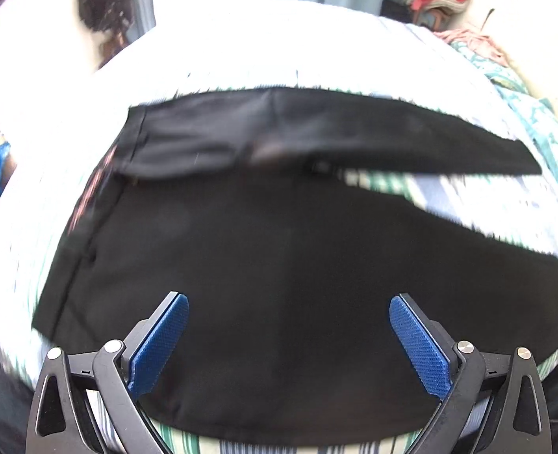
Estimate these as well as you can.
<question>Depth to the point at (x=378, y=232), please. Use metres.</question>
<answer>About 0.206 metres.</answer>
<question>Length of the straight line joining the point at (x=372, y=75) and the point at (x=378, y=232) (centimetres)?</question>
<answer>About 41.7 centimetres.</answer>
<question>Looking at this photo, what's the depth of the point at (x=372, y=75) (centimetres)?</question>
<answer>About 42.8 centimetres.</answer>
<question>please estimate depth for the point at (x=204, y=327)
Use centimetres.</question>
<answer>About 15.8 centimetres.</answer>
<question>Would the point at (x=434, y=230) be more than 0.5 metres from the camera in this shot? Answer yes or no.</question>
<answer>No.</answer>
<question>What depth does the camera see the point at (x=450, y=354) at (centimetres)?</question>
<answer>About 5.7 centimetres.</answer>
